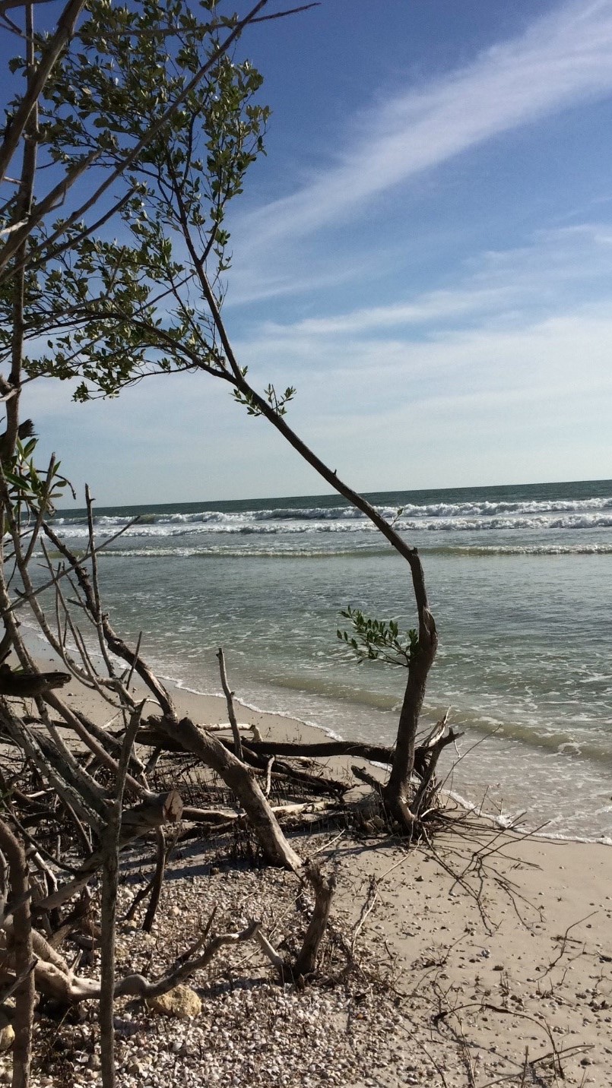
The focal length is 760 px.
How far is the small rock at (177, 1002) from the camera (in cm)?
298.8
